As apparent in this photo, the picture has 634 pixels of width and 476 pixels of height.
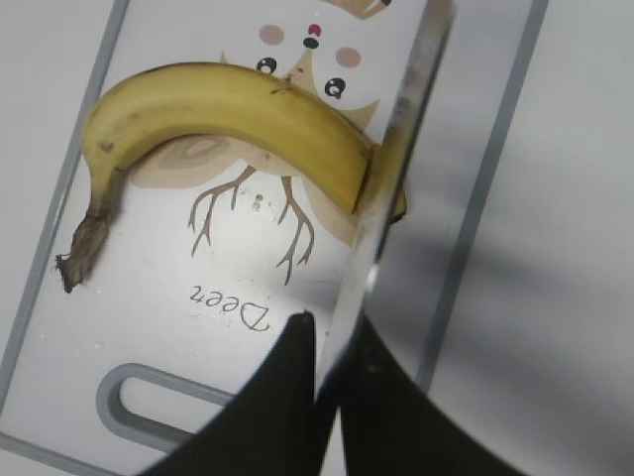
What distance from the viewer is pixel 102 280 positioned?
0.263 m

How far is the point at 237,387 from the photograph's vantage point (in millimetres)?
261

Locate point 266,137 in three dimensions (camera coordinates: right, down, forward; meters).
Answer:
(-0.025, -0.040, 0.228)

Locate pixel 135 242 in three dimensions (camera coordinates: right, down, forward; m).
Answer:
(-0.099, 0.011, 0.262)

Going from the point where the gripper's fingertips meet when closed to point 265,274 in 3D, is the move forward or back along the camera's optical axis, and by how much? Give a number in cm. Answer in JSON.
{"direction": "forward", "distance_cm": 13.9}

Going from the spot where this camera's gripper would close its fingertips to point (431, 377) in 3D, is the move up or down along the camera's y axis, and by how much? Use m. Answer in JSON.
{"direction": "down", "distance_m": 0.050}

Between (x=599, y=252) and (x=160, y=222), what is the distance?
232 mm

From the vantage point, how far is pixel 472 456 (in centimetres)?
6.5

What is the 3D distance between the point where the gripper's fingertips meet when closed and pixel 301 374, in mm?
32

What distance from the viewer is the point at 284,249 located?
25.9cm

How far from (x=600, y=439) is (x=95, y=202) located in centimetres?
28.8

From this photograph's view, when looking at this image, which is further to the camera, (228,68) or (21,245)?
(21,245)

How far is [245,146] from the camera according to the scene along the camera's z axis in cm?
25.6

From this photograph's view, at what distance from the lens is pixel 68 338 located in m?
0.264

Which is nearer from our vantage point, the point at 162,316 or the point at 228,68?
the point at 228,68

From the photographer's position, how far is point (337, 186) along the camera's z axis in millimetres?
233

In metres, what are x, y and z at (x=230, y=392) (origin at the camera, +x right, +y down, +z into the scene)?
(-0.048, 0.091, 0.261)

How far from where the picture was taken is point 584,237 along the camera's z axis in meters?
0.256

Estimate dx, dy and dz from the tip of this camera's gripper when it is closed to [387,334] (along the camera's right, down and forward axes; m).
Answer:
(0.034, 0.027, 0.138)

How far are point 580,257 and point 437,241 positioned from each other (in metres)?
0.075

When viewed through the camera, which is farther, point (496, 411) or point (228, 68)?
point (496, 411)

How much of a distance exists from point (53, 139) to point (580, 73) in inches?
11.09

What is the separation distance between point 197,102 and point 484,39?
0.493 ft

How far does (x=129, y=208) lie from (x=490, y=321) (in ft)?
0.661

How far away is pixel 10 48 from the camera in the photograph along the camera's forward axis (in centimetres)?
26.7
